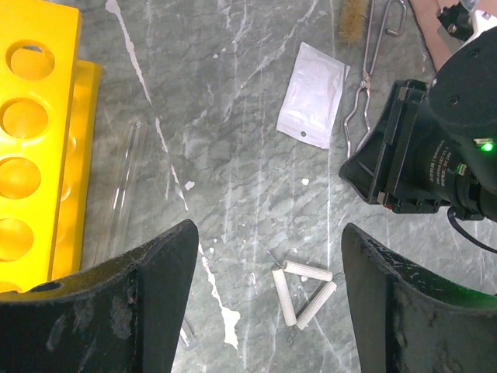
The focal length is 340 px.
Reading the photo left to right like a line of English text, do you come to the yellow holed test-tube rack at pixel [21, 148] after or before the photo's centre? Before.
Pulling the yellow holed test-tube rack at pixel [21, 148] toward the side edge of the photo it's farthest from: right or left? Right.
